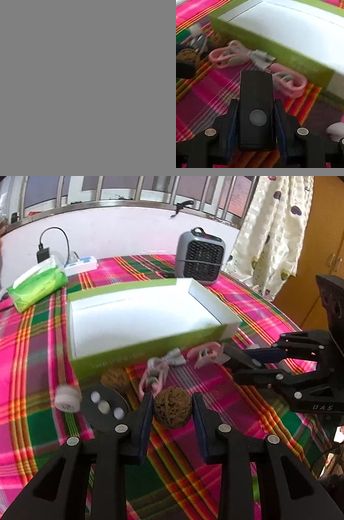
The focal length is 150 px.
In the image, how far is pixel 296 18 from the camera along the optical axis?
0.248 m

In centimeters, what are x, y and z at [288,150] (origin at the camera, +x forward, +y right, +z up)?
(7.3, 1.5, -3.5)

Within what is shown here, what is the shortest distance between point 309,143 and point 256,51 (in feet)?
0.431

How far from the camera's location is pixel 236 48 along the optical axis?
0.181m

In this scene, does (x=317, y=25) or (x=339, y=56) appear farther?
(x=317, y=25)

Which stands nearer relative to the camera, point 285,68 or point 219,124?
point 219,124

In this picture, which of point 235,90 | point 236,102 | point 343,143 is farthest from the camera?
point 235,90

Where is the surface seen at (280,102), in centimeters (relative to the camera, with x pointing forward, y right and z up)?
(11.4, 1.6, -1.4)

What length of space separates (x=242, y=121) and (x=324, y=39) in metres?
0.182

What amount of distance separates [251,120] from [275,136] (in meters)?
0.020

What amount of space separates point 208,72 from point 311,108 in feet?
0.442

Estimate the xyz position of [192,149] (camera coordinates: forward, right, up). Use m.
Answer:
(0.065, -0.033, -0.034)

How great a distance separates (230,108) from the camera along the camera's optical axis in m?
0.107

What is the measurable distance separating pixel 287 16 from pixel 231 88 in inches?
6.87

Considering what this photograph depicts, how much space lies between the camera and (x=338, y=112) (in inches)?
5.69

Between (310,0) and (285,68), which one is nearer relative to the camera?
(285,68)

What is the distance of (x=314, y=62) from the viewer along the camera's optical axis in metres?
0.142

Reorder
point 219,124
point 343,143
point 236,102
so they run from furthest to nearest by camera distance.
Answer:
point 236,102 → point 219,124 → point 343,143

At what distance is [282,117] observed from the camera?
0.097 m

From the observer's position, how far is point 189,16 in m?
0.293

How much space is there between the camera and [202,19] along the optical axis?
0.906ft

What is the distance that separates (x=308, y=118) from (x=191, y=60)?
0.447ft

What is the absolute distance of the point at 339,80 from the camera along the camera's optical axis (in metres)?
0.136
